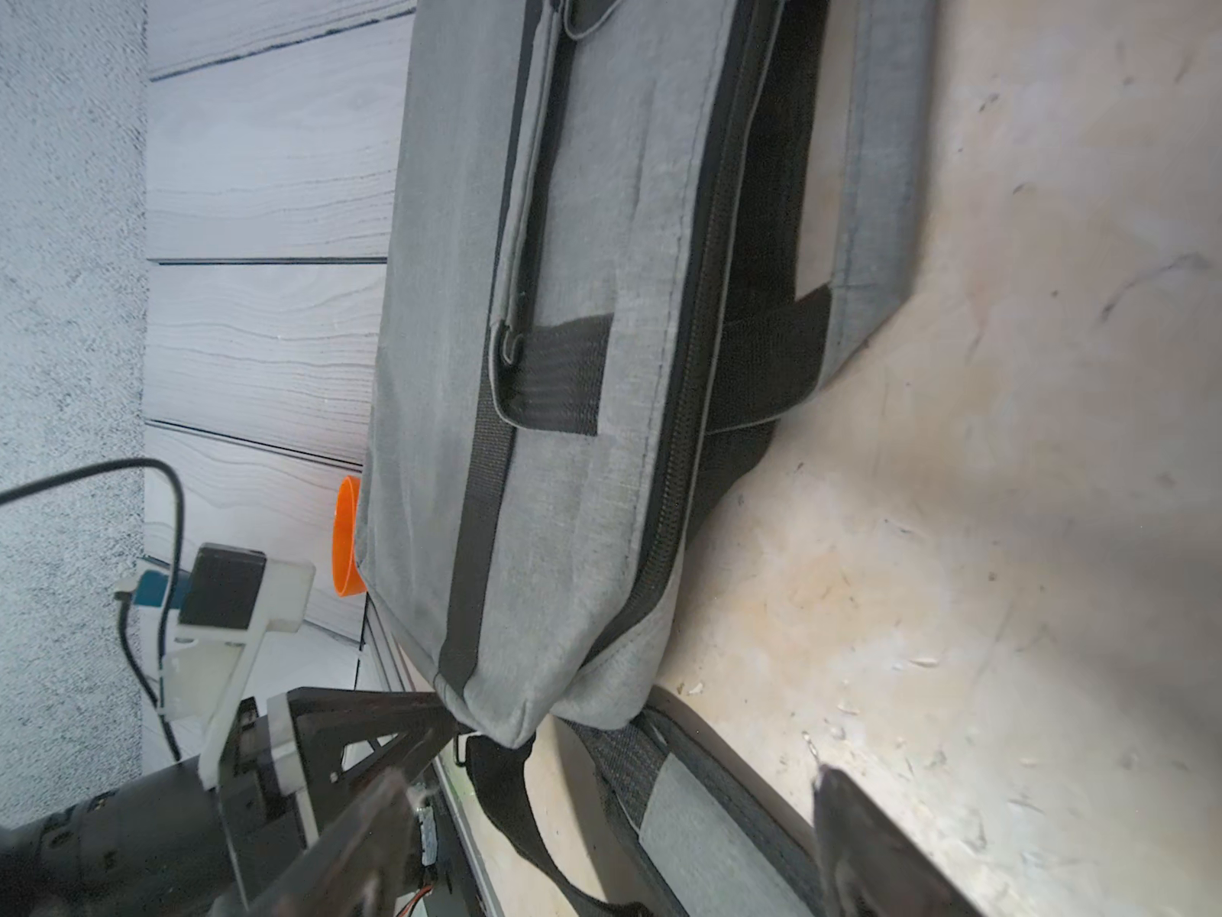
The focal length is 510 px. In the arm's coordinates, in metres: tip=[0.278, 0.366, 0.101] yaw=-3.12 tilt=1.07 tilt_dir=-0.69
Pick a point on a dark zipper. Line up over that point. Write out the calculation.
Dark zipper: pixel (682, 413)
Going straight down, the gripper lands at: (863, 700)
Gap right in the image ≈ -0.018 m
Gap up in the image ≈ 0.073 m
Image right, in the arm's axes = (cos(yaw), sin(yaw)) = (cos(-3.12), sin(-3.12)) = (-1.000, -0.022)
Image up, in the arm's axes = (-sin(yaw), cos(yaw)) = (0.022, -1.000)
Move = gap right × image right + gap up × image up = -0.018 × (-1.000, -0.022) + 0.073 × (0.022, -1.000) = (0.020, -0.073) m
Target = tip + move = (0.278, 0.366) + (0.020, -0.073) = (0.298, 0.293) m
Length of the move = √(0.020² + (-0.073)²) = 0.076 m
Already lined up (within 0.02 m)? 0.076 ≥ 0.02, so no
